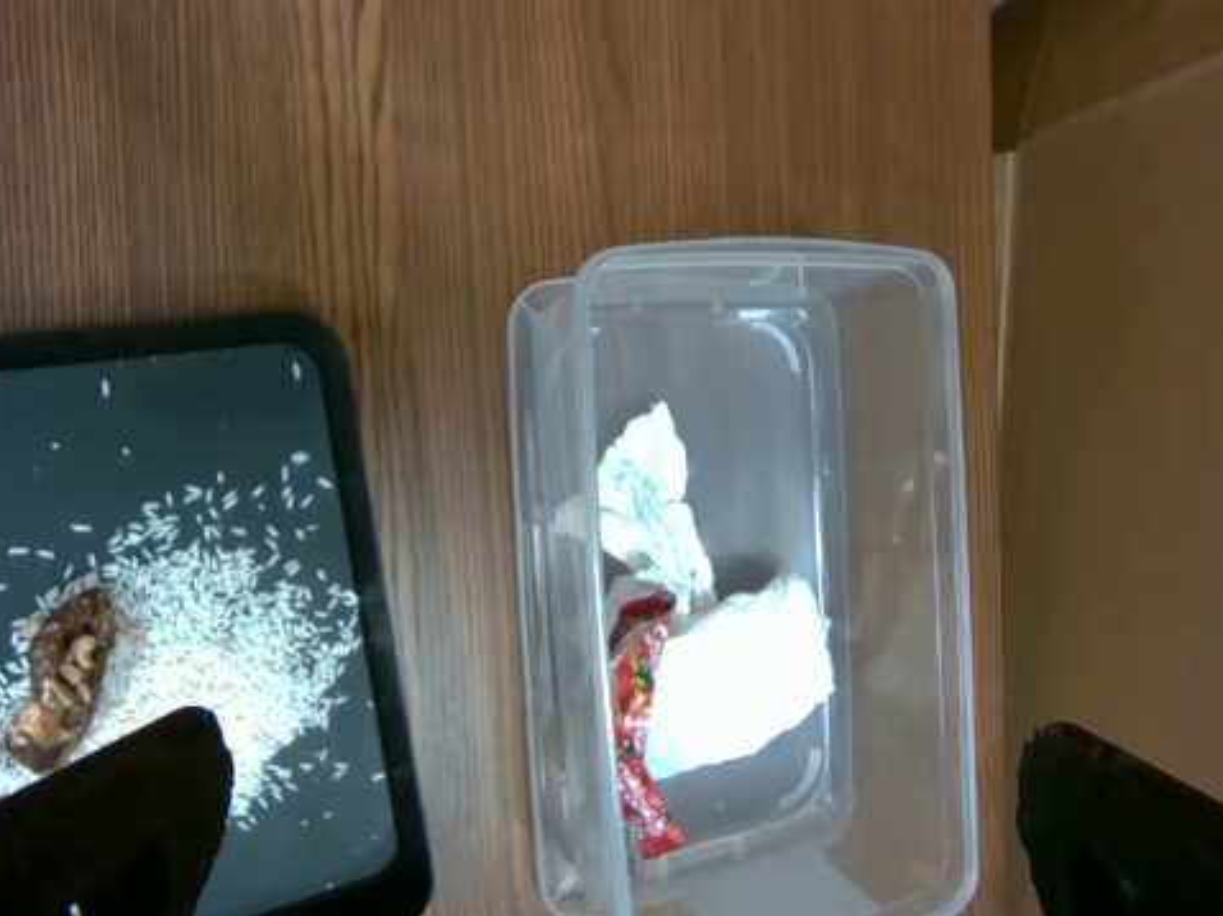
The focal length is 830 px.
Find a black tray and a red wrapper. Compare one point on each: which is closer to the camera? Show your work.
Black tray: at (16, 436), depth ~ 32.5 cm
Red wrapper: at (646, 615), depth ~ 37.8 cm
Comparison: 32.5 < 37.8
Answer: black tray
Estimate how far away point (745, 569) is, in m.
0.458
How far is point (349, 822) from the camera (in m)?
0.381
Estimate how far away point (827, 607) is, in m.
0.478
